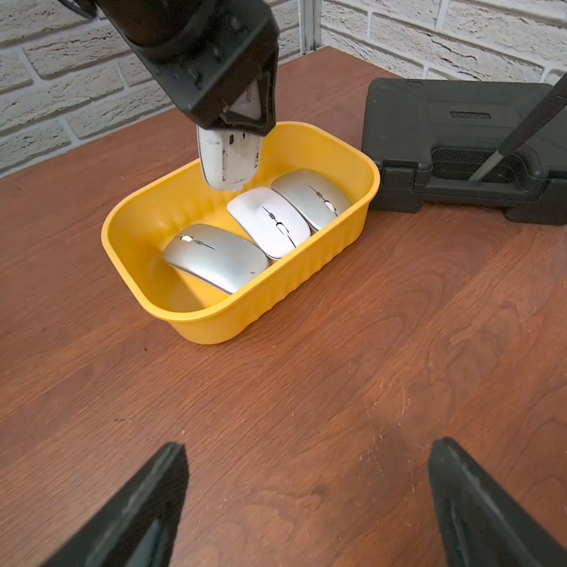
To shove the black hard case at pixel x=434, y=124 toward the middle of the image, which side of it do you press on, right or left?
right
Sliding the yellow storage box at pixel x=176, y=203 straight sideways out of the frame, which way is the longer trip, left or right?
right
